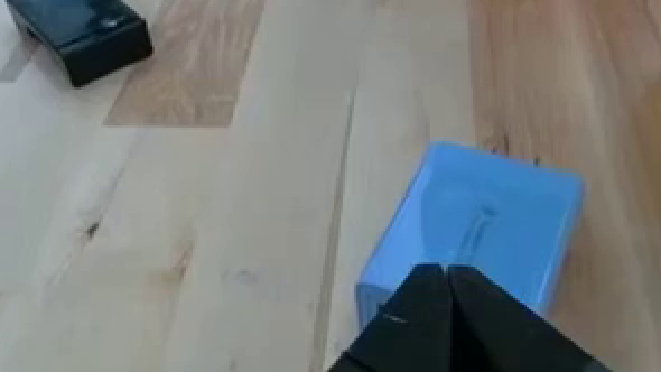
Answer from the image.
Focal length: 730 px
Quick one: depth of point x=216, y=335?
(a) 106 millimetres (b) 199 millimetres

(b) 199 millimetres

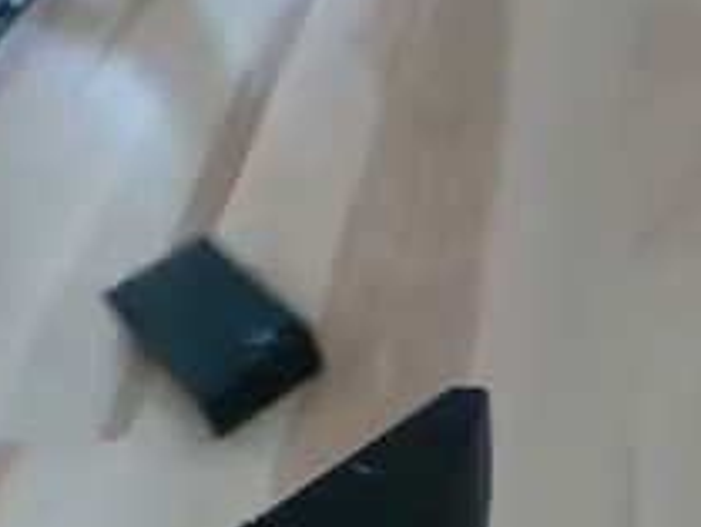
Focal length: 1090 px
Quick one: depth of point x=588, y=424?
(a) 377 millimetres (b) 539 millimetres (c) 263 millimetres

(c) 263 millimetres

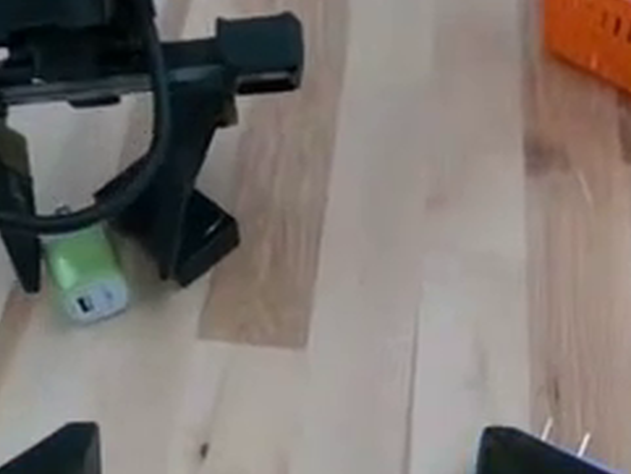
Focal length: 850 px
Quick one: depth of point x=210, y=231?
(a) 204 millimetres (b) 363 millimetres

(b) 363 millimetres

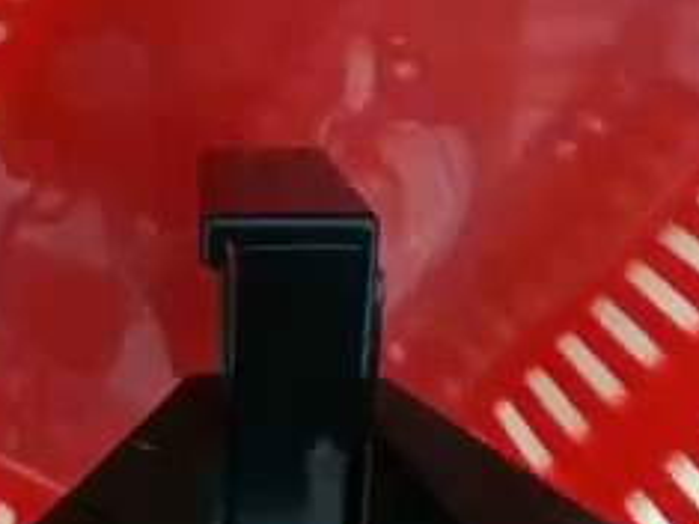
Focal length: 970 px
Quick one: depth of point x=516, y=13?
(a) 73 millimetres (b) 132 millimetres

(b) 132 millimetres

